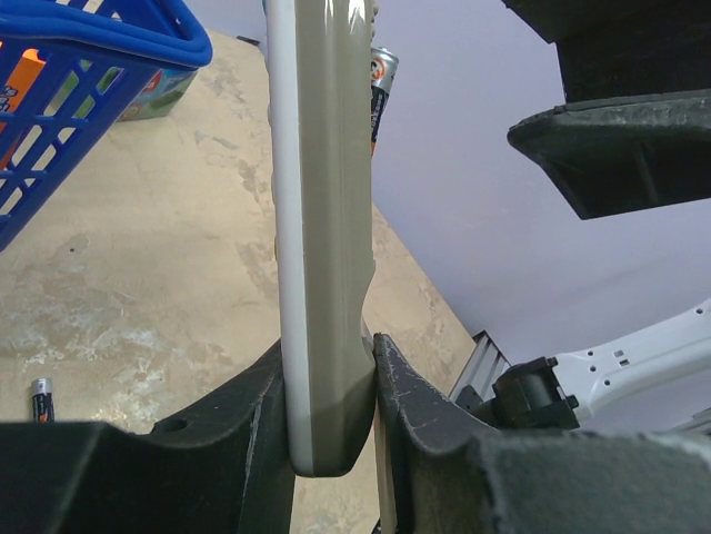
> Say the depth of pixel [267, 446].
approx. 82 mm
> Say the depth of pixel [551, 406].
approx. 451 mm
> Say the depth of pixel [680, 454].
approx. 32 mm
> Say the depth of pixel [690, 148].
approx. 138 mm
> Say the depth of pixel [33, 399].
approx. 250 mm
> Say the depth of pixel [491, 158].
approx. 734 mm
